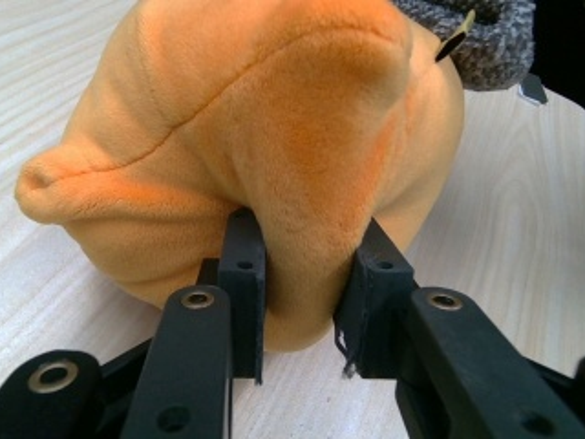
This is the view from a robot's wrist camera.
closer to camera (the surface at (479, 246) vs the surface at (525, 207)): The surface at (479, 246).
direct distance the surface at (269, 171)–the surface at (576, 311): 21cm.
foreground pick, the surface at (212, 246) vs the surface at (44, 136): The surface at (212, 246).
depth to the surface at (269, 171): 8cm.
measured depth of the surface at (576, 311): 21cm.
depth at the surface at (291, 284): 9cm.
